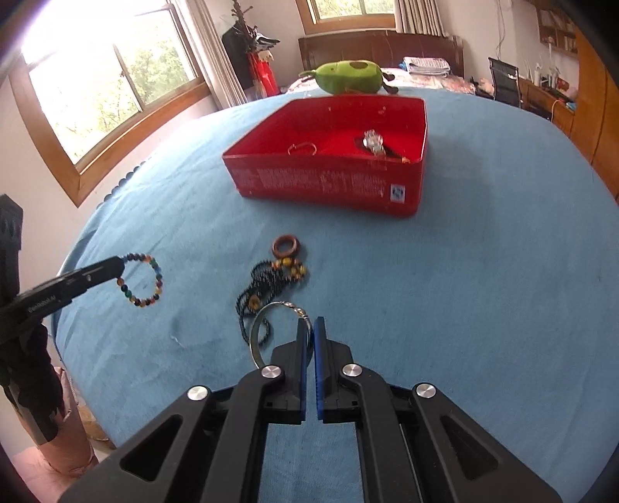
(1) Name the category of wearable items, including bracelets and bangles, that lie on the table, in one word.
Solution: Jewelry
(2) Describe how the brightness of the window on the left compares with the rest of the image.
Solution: The window is overexposed in places and much brighter than the rest of the room.
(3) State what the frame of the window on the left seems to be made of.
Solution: The window frame seems to be made of brown wood.
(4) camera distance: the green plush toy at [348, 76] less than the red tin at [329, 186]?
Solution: Nope.
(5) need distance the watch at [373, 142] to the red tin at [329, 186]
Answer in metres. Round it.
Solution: About 0.14 meters.
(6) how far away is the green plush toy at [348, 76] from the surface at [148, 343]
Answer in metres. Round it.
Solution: About 0.68 meters.
